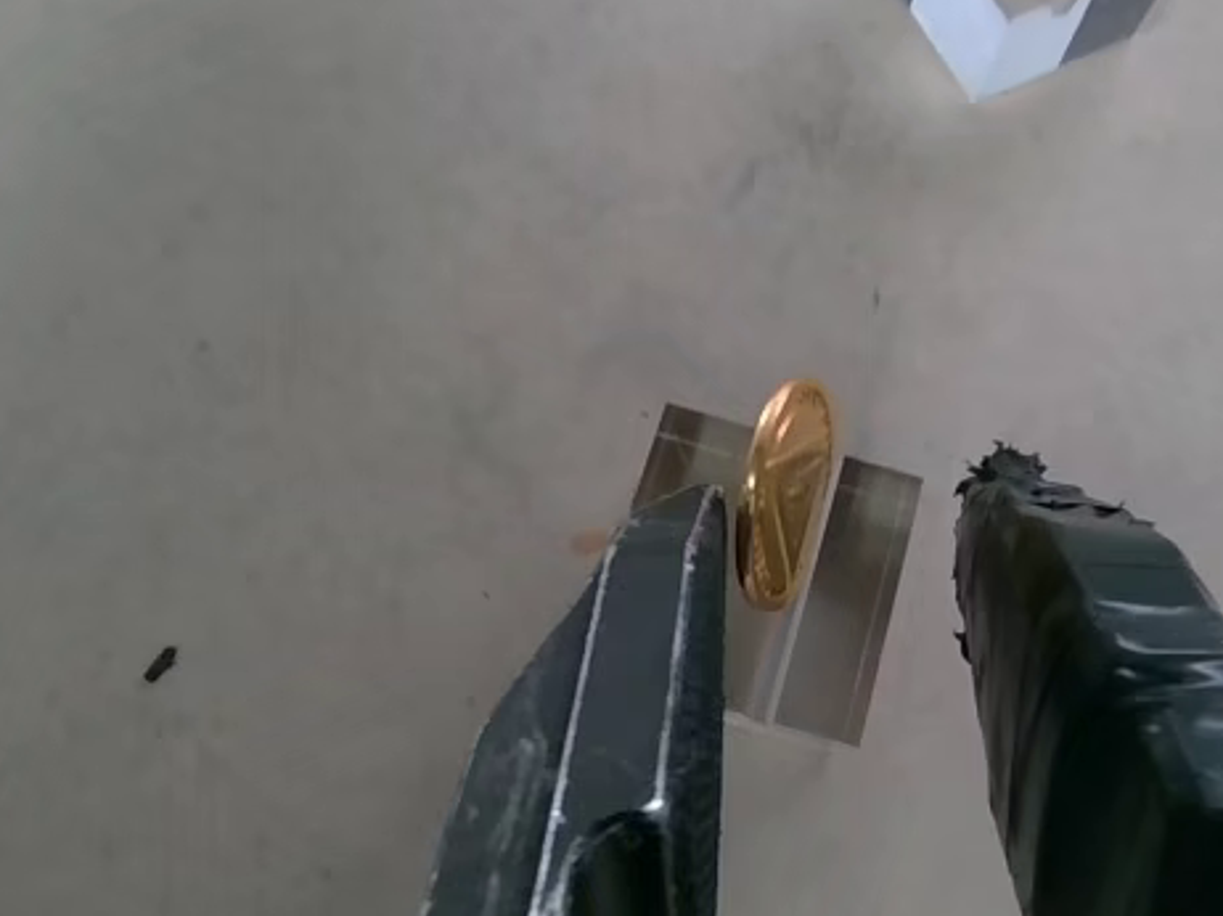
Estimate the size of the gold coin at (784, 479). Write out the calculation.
Physical size ≈ 2.6 cm
Edge pixels: (754, 603), (809, 383)
Size in the image = sqrt((809 - 754)^2 + (603 - 383)^2) = 227 px
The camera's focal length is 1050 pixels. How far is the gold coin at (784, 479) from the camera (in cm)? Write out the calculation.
Depth = focal length * physical size / size in the image = 1050 * 2.6 / 227 = 12.0 cm
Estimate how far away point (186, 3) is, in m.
0.156
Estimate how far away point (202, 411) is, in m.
0.134
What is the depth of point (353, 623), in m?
0.127
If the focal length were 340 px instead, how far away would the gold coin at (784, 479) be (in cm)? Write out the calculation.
Depth = focal length * physical size / size in the image = 340 * 2.6 / 227 = 3.9 cm
